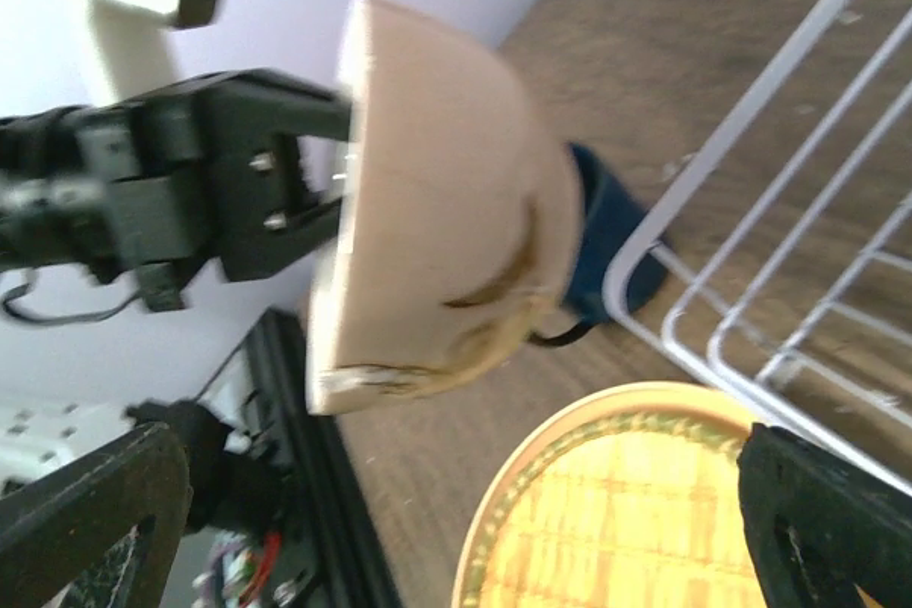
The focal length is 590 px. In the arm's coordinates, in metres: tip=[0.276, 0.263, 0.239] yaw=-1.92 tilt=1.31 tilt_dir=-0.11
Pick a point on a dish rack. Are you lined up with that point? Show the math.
Dish rack: at (785, 357)
Where the gripper would land, going straight down: below the image
Error right in the image ~ 0.018 m
Error up in the image ~ 0.125 m
Image right, in the arm's axes = (cos(yaw), sin(yaw)) = (cos(-1.92), sin(-1.92)) = (-0.342, -0.940)
Image up, in the arm's axes = (-sin(yaw), cos(yaw)) = (0.940, -0.342)
Move = error right * image right + error up * image up = 0.018 * (-0.342, -0.940) + 0.125 * (0.940, -0.342) = (0.111, -0.060) m
Goal = tip + move = (0.276, 0.263) + (0.111, -0.060) = (0.387, 0.203) m
Length of the move = sqrt(0.111**2 + (-0.060)**2) = 0.126 m
Lined up (within 0.02 m)? 0.126 >= 0.02, so no
